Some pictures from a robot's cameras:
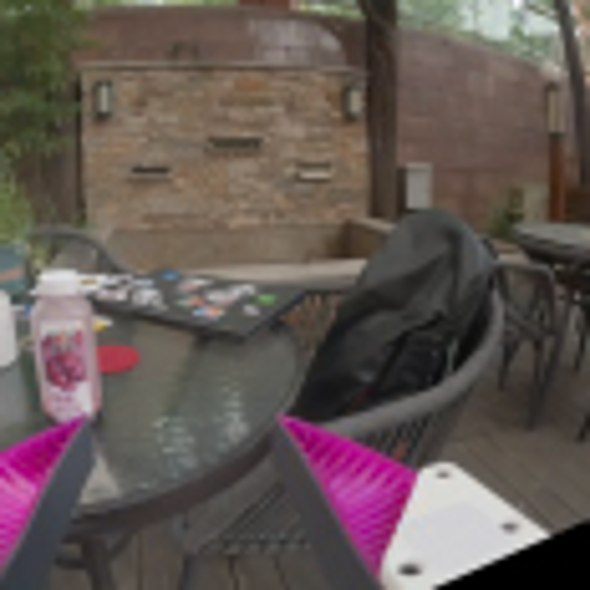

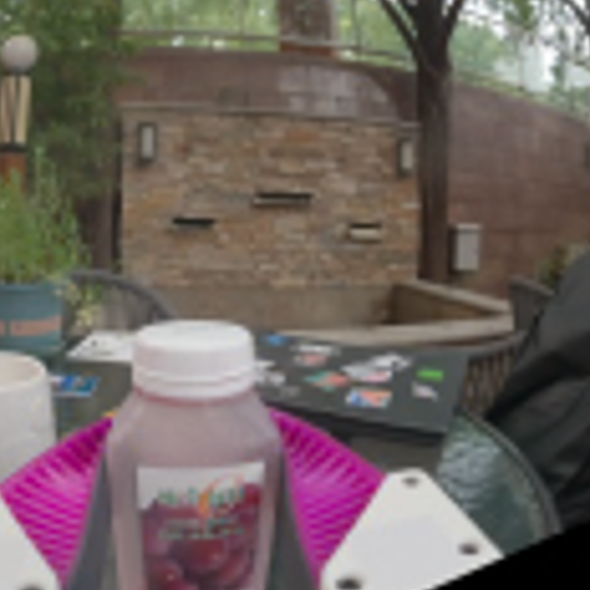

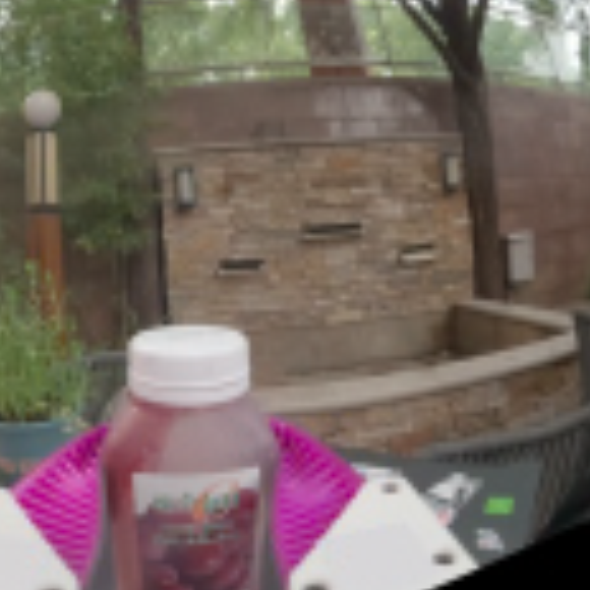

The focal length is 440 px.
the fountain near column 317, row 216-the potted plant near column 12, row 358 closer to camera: The potted plant.
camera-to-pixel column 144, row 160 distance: 100 inches.
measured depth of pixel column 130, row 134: 96 inches.
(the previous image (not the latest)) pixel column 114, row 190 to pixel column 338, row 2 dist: 94 inches.
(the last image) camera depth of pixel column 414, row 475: 19 inches.
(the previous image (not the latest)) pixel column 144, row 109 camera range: 108 inches.
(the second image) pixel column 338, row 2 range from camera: 121 inches.
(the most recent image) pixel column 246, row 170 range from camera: 115 inches.
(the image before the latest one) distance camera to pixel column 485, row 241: 155 inches.
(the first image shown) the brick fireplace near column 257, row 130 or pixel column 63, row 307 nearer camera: Pixel column 63, row 307.
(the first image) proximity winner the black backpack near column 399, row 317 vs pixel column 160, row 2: The black backpack near column 399, row 317.
